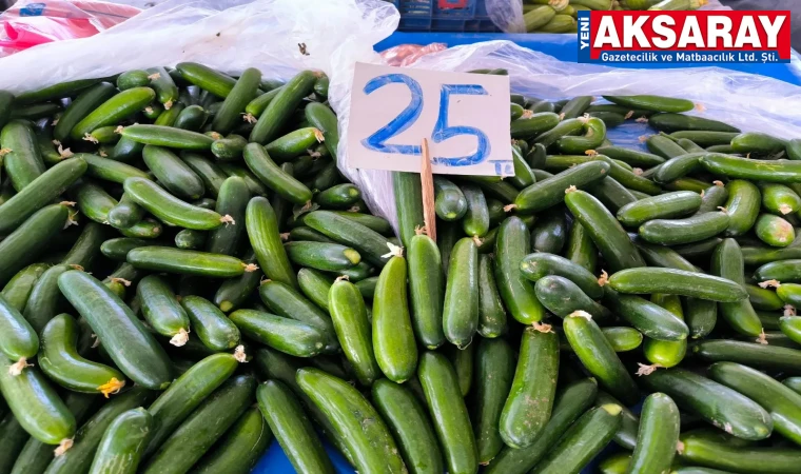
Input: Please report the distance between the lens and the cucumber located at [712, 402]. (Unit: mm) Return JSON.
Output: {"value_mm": 647}
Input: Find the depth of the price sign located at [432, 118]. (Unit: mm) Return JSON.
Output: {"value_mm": 866}
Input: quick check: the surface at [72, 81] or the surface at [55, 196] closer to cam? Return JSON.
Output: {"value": "surface at [55, 196]"}
